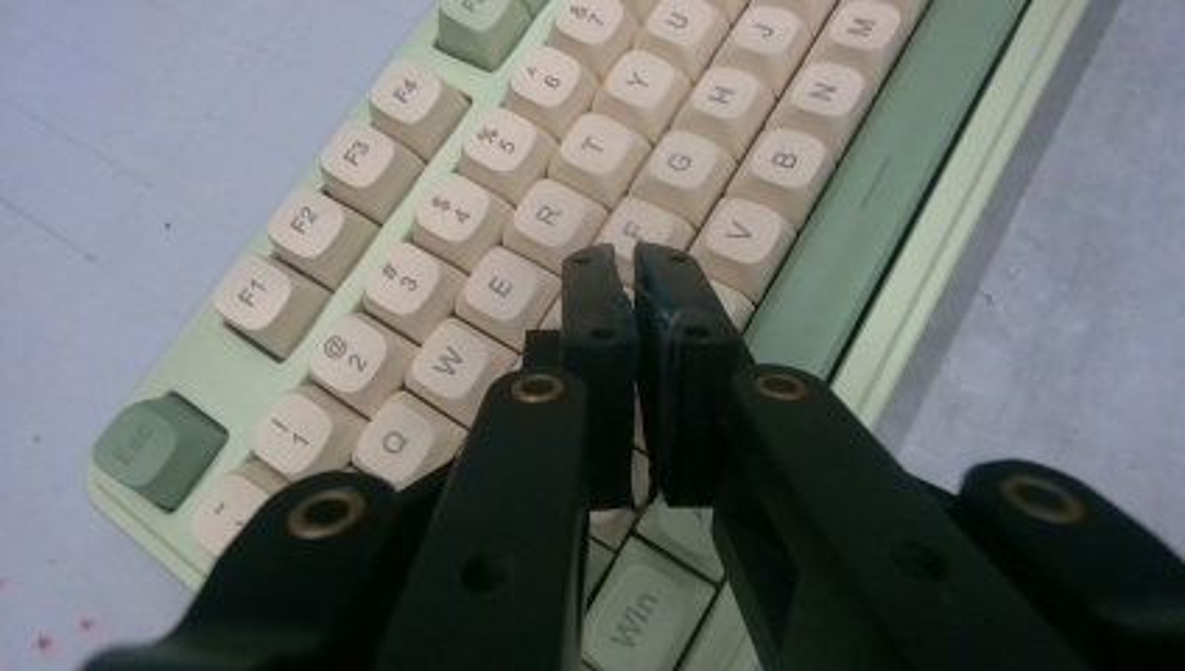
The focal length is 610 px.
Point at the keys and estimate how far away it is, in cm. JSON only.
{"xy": [462, 211], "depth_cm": 13.1}
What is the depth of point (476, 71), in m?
0.150
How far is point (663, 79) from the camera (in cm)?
13.6
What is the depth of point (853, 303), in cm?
11.5
